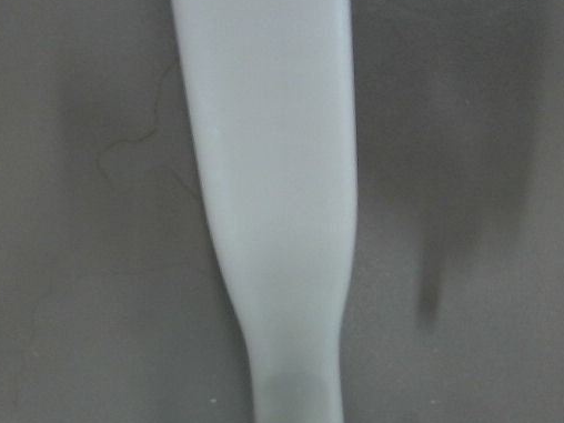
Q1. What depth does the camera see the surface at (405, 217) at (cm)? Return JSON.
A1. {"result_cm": 18.3}

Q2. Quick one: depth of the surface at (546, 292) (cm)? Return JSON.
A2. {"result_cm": 19.2}

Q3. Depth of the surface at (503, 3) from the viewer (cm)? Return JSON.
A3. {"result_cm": 16.0}

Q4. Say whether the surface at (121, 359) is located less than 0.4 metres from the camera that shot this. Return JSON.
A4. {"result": true}

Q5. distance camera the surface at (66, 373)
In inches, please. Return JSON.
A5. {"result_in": 8.1}

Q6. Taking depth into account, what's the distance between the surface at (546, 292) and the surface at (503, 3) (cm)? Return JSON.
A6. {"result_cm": 10.4}

